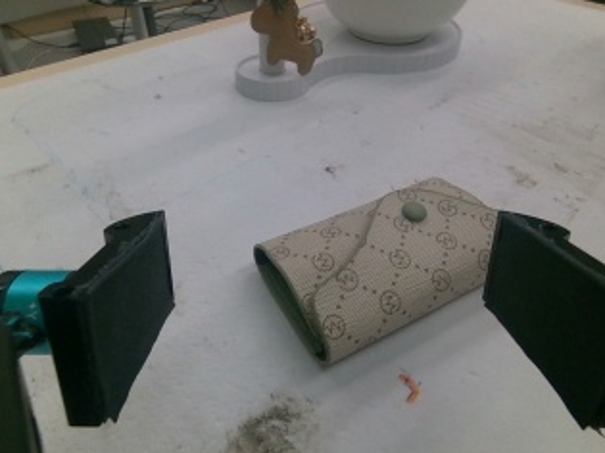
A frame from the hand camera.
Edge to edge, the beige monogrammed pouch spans 0.054 meters.
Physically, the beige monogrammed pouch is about 0.101 meters in length.
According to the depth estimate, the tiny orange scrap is 0.158 meters from the camera.
